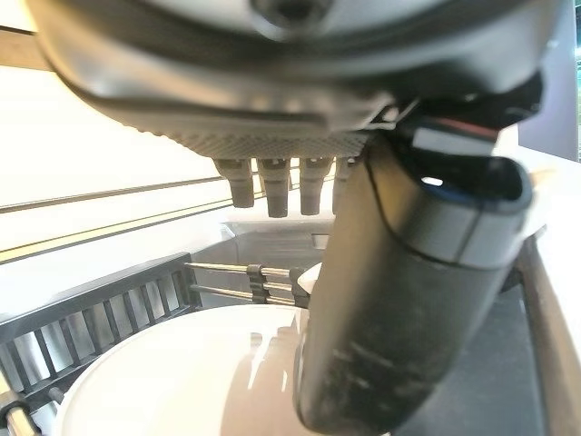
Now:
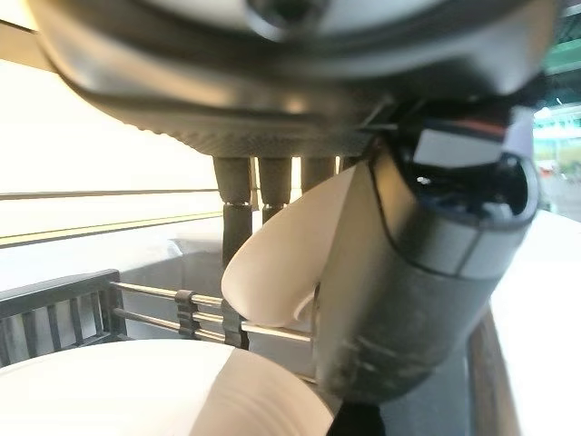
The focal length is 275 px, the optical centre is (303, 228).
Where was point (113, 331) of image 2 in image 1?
[192, 303]
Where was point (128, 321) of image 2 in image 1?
[203, 294]
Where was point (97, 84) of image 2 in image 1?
on the gripper
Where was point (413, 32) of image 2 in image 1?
on the gripper
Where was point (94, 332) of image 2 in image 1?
[177, 306]
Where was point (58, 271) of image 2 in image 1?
[143, 256]
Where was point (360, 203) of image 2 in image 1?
moved
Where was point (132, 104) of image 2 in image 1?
on the gripper
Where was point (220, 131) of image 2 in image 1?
on the gripper
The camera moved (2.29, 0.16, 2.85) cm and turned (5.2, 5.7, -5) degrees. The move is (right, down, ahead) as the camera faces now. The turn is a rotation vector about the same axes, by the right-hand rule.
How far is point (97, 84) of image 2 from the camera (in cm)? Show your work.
In image 1: it moves with the camera, so can't triangulate
Depth: about 5.1 cm
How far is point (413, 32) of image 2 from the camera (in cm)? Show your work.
In image 1: it moves with the camera, so can't triangulate
Depth: about 4.1 cm
